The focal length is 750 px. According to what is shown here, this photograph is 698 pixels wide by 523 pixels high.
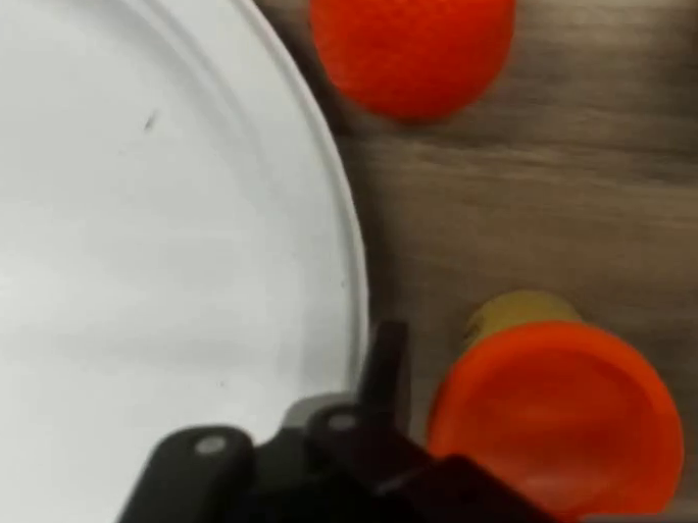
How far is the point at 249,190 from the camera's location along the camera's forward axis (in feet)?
0.633

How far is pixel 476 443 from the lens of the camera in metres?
0.146

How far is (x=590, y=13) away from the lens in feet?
0.572

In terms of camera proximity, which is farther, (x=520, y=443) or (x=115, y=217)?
(x=115, y=217)

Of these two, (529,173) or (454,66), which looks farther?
(529,173)

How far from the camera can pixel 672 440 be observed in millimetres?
139

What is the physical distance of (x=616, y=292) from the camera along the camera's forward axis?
0.622 ft

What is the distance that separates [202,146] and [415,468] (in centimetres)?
11.8

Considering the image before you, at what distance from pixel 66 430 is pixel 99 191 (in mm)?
66

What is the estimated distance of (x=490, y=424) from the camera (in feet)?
0.478

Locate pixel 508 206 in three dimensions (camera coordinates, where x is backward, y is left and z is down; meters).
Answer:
(-0.188, -0.041, -0.014)

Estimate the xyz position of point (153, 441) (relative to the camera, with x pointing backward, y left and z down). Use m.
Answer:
(-0.213, 0.051, 0.049)

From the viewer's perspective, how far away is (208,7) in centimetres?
16.8

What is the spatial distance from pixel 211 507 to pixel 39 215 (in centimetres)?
12.6

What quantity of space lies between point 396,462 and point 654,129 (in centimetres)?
11.9

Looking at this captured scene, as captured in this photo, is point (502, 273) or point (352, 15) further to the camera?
point (502, 273)

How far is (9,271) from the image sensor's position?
0.681ft
